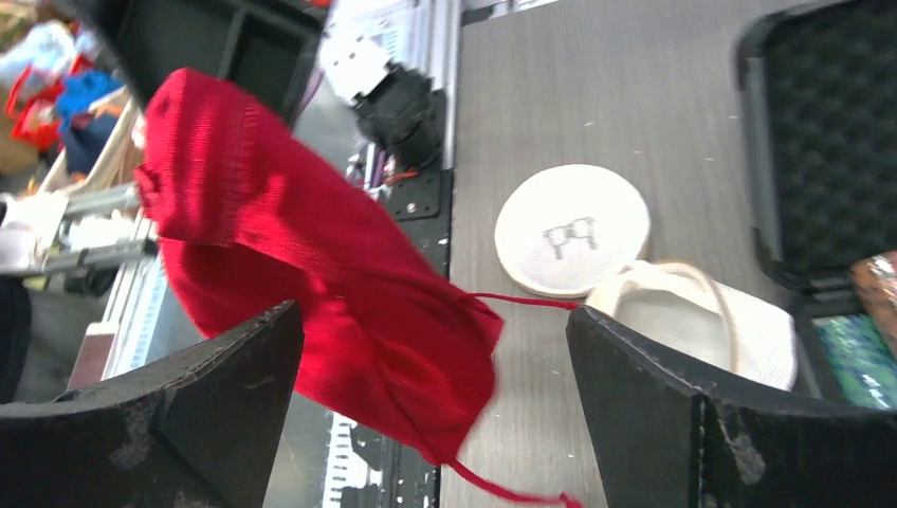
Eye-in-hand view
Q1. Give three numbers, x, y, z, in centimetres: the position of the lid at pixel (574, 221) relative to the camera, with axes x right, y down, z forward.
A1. (14.6, -4.2, 50.7)

